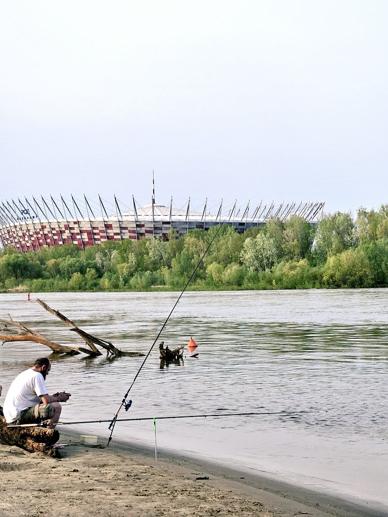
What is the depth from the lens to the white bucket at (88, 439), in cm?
874.2
